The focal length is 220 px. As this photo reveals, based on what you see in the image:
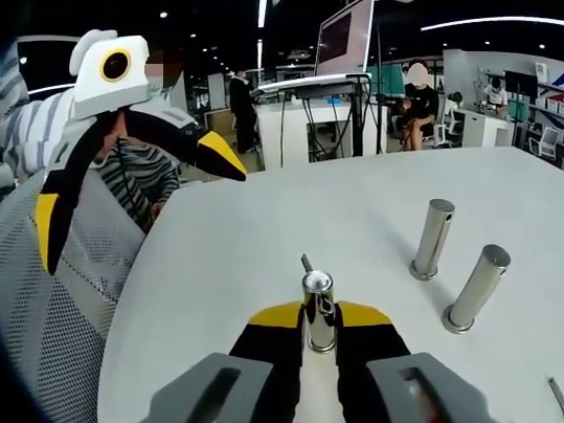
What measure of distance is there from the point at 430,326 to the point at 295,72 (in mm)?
5442

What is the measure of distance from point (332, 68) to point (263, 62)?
4757 millimetres

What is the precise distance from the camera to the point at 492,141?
1997 millimetres

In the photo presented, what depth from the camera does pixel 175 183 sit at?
2.324 ft

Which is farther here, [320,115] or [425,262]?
[320,115]

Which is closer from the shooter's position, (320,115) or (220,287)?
(220,287)

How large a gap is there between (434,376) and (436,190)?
0.303 m

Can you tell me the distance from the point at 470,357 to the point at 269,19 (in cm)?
481.2

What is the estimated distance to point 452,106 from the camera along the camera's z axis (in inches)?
89.52

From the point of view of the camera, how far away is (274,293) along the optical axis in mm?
163

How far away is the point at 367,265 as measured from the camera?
0.570 ft

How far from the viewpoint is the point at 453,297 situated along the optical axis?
0.122 m

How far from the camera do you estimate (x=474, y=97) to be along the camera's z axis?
10.131ft

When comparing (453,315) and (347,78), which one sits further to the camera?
(347,78)

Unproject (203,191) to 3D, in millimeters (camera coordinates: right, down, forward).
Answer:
(-135, -34, 363)

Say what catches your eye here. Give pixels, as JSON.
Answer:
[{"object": "thin cotter pin", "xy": [560, 397]}]

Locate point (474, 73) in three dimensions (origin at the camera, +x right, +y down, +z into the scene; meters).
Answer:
(4.326, -3.215, 2.872)

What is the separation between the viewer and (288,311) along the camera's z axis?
9.9 centimetres
